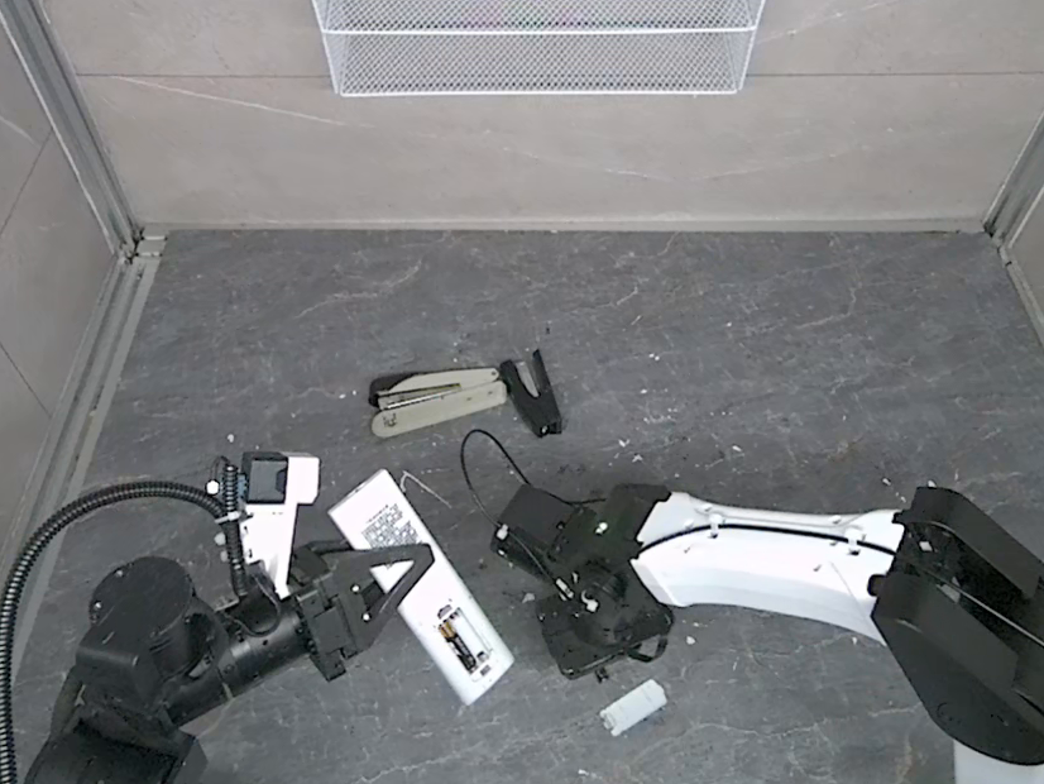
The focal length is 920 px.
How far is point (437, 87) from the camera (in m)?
0.962
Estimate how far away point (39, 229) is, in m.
1.070
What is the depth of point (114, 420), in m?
1.050
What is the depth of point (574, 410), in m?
1.051
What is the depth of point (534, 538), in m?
0.715
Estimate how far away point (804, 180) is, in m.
1.211
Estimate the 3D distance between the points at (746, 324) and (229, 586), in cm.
73.7
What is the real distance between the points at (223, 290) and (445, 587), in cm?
63.6
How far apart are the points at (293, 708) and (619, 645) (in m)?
0.317
